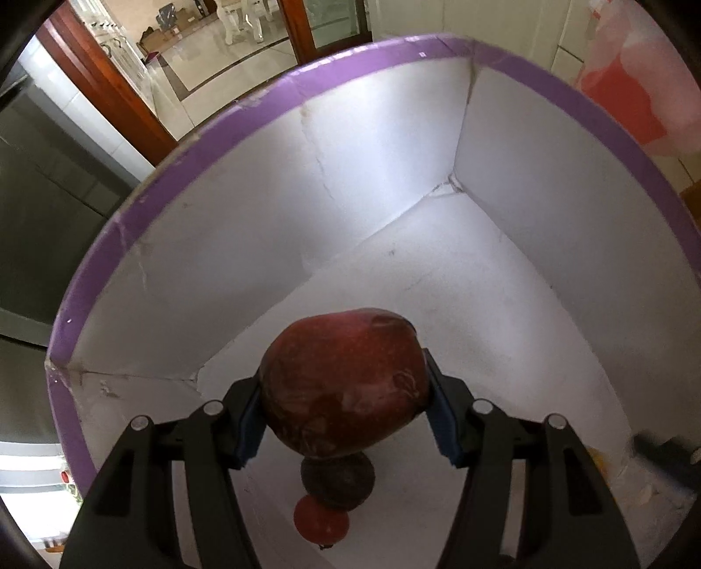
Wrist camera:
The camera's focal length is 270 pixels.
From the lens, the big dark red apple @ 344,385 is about 7.2cm away.
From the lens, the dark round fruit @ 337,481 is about 10.9cm away.
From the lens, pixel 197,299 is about 11.8cm away.
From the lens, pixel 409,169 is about 14.3cm away.
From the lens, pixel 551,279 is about 14.2cm away.
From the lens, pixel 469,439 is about 6.1cm away.
